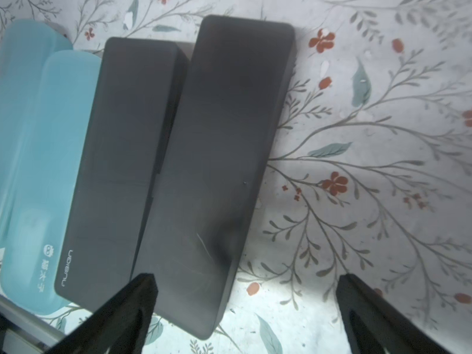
- Robot self-check: advance 5 centimeters in gripper direction; still short of the outer black pencil case seen at x=219, y=159? Return a boolean.
- True
- Determine whether the gripper is lined up with the outer black pencil case seen at x=219, y=159 to a tolerance of 2 centimeters. Return a boolean.
- False
